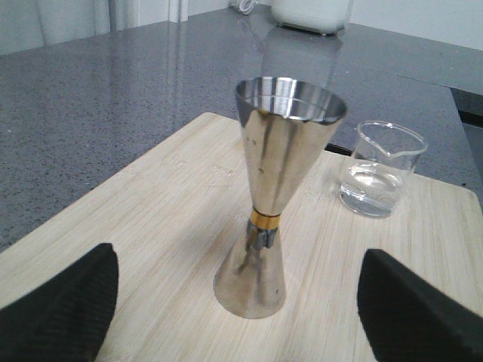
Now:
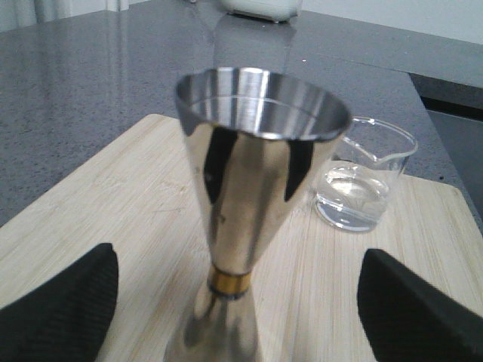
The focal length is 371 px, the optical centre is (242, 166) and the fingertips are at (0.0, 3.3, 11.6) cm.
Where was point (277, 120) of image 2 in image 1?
[300, 112]
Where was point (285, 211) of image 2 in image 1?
[303, 169]
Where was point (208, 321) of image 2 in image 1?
[248, 248]
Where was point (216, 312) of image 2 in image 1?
[254, 242]
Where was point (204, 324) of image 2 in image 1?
[245, 251]
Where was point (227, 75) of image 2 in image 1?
[269, 81]
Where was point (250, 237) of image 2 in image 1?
[279, 185]
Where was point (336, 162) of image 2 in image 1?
[360, 160]
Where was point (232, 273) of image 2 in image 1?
[266, 214]
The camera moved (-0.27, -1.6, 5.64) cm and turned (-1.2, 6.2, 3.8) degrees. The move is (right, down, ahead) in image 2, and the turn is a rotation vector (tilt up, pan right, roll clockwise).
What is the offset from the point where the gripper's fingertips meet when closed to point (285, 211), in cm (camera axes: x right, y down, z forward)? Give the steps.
Match in image 1: (303, 169)
Lens distortion: small
Corrected for the turn = (303, 169) rotated by (1.2, -6.2, -3.8) degrees = (262, 159)
Parallax in y = 159 - 211 = -52 px
Pixels from centre = 159 - 166 = -7 px
Depth = (focal length * move down - pixels from centre * move ahead) / parallax = (371 * (-1.6) - (-7) * 5.64) / (-52) = (-593.6 - (-39.48)) / (-52) = -554.12 / (-52) = 10.7 cm
Right of the camera = (x - centre x) * depth / focal length = (285 - 242) * 10.7 / 371 = 1.2 cm
Down from the camera = (y - centre y) * depth / focal length = (211 - 166) * 10.7 / 371 = 1.3 cm
From the fingertips = (right, down, depth) - fingertips = (1.2, 1.3, 10.7) - (0.0, 3.3, 11.6) = (1.2, -2.0, -0.9) cm
Would closing now pinch that exact spot? no
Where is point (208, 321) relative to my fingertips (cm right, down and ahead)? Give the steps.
Match in image 1: (248, 248)
Lens distortion: small
Corrected for the turn = (248, 248) rotated by (1.2, -6.2, -3.8) degrees = (213, 241)
Parallax in y = 241 - 321 = -80 px
Pixels from centre = 241 - 166 = 75 px
Depth = (focal length * move down - pixels from centre * move ahead) / parallax = (371 * (-1.6) - 75 * 5.64) / (-80) = (-593.6 - 423) / (-80) = -1016.6 / (-80) = 12.7 cm
Right of the camera = (x - centre x) * depth / focal length = (208 - 242) * 12.7 / 371 = -1.2 cm
Down from the camera = (y - centre y) * depth / focal length = (321 - 166) * 12.7 / 371 = 5.3 cm
From the fingertips = (right, down, depth) - fingertips = (-1.2, 5.3, 12.7) - (0.0, 3.3, 11.6) = (-1.2, 2.0, 1.1) cm
Would closing now pinch that exact spot? no
